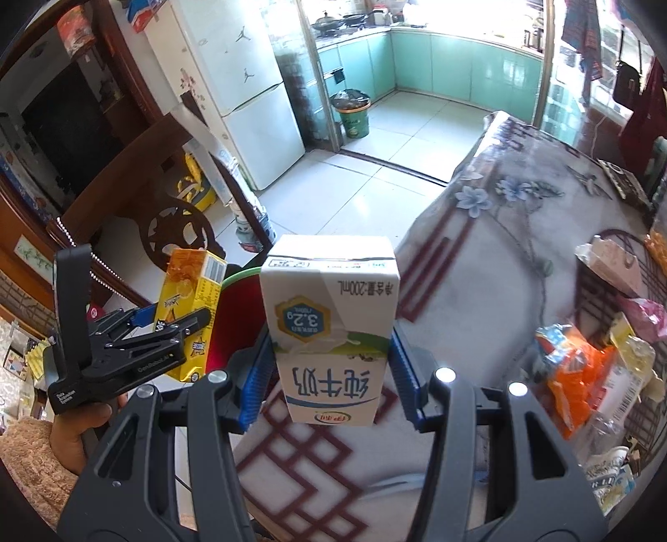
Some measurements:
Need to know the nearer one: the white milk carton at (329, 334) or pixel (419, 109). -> The white milk carton at (329, 334).
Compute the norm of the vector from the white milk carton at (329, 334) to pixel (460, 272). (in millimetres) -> About 234 millimetres.
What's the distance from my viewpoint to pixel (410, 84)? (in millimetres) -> About 2127 millimetres.
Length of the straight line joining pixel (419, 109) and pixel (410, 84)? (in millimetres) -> About 501 millimetres.
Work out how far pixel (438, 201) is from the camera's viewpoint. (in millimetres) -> About 351 millimetres.
